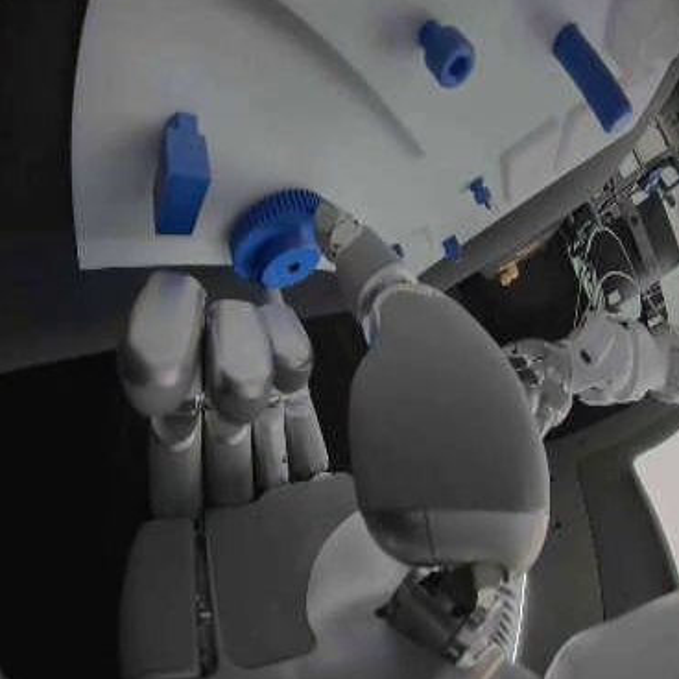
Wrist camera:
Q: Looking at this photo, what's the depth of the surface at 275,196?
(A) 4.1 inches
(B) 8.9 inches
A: (A) 4.1 inches
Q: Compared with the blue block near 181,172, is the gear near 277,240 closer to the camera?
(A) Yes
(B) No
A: (B) No
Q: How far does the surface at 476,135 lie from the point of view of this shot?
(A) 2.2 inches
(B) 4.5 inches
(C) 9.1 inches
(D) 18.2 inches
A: (B) 4.5 inches
